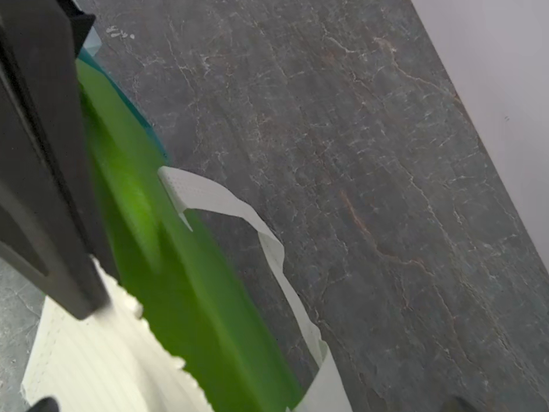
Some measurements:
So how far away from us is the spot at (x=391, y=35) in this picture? It's about 55.7 centimeters away.
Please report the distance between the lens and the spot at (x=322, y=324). 37.3 centimeters or so.
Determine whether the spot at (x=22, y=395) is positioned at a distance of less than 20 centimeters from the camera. nope
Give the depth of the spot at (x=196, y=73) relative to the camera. I'd say 47.9 centimeters.
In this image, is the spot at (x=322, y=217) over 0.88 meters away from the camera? nope
